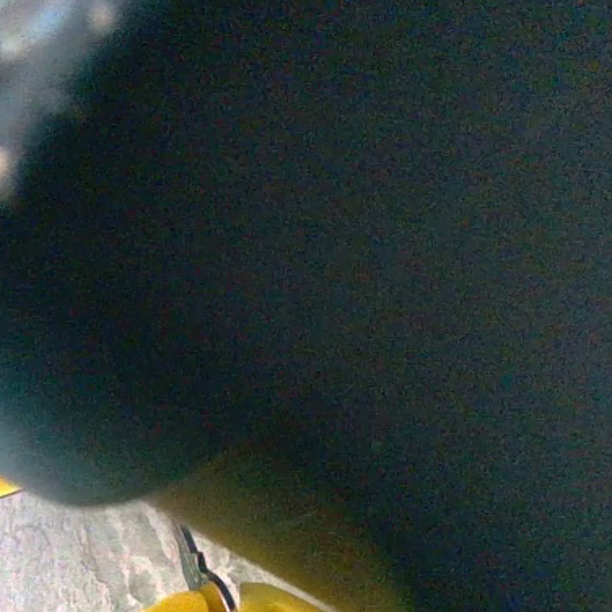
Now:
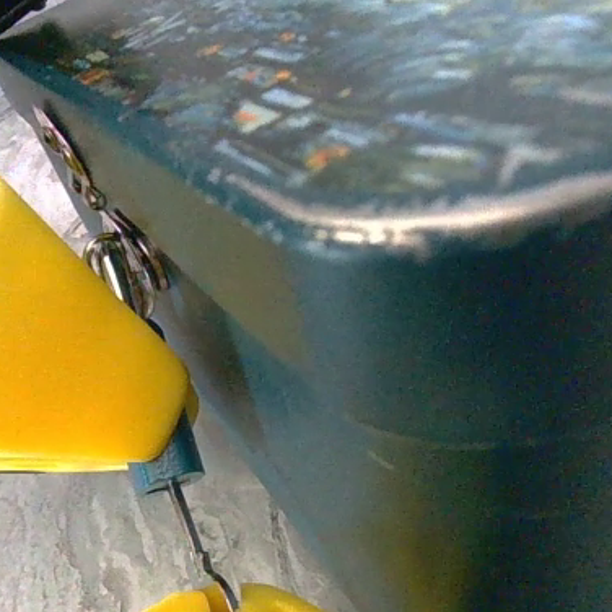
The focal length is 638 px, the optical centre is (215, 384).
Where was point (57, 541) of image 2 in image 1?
[82, 557]
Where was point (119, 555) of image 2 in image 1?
[140, 559]
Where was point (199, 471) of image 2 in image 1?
moved
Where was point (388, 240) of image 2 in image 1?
moved
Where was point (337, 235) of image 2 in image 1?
moved
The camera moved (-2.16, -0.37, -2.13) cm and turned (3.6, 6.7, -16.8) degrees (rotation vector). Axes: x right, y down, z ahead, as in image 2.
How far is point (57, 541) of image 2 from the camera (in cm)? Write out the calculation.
Same point in image 1: (82, 557)
Lens distortion: small
Without the rotation = (82, 557) rotated by (-3.6, -6.7, 16.8) degrees = (-54, 548)
Shift in x = -54 − 57 = -111 px
Pixels from centre = -54 − 215 = -269 px
Depth = (focal length × move right − pixels from centre × move ahead) / shift = (638 × (-2.16) − (-269) × (-2.13)) / (-111) = (-1378.08 − 572.97) / (-111) = -1951.05 / (-111) = 17.6 cm
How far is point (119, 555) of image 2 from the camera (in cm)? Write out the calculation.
Same point in image 1: (140, 559)
Lens distortion: small
Without the rotation = (140, 559) rotated by (-3.6, -6.7, 16.8) degrees = (6, 566)
Shift in x = 6 − 119 = -113 px
Pixels from centre = 6 − 215 = -209 px
Depth = (focal length × move right − pixels from centre × move ahead) / shift = (638 × (-2.16) − (-209) × (-2.13)) / (-113) = (-1378.08 − 445.17) / (-113) = -1823.25 / (-113) = 16.1 cm
